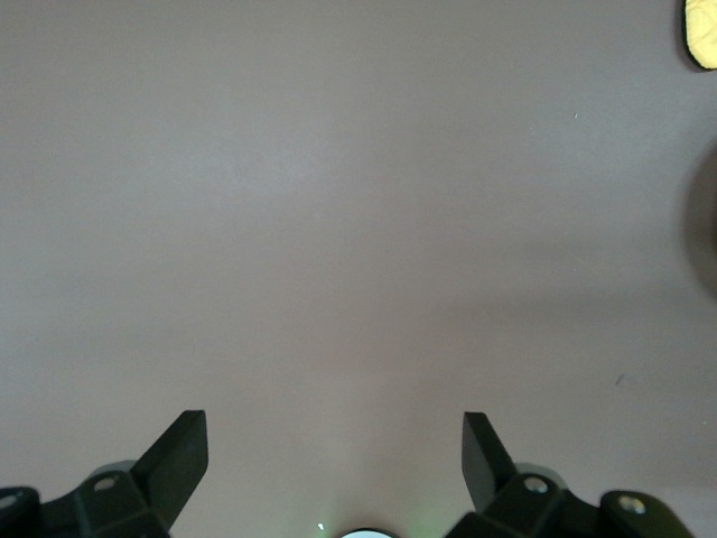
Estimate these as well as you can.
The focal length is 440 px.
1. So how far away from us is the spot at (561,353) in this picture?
624 mm
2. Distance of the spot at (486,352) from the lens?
632 mm
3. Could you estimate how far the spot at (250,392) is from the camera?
674 mm
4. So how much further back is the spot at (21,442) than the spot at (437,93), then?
145 mm
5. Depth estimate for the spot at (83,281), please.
665 mm
